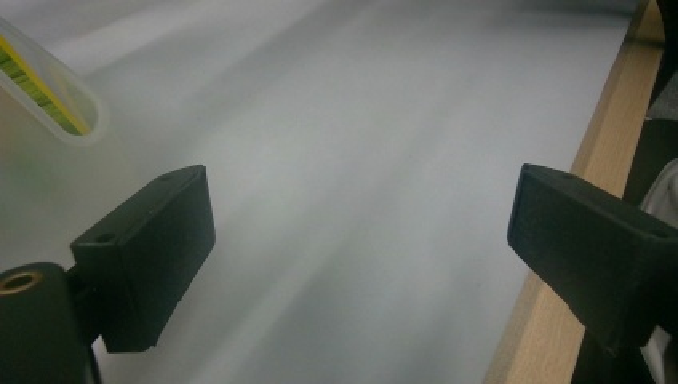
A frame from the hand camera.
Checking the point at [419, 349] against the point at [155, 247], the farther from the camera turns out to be the point at [419, 349].
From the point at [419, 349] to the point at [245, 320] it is 6 centimeters.
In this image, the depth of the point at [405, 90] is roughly 20 centimeters.
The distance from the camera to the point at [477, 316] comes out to 12 centimeters.
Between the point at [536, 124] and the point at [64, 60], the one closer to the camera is the point at [536, 124].
